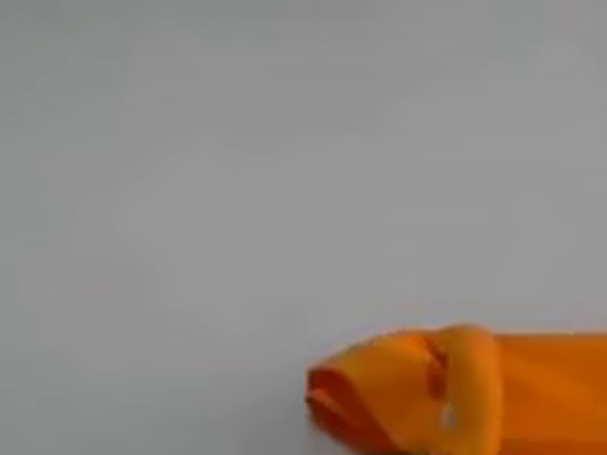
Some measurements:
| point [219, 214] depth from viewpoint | 32.3 centimetres |
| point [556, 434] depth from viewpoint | 24.7 centimetres |
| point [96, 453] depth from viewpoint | 22.9 centimetres |
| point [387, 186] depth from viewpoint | 34.8 centimetres |
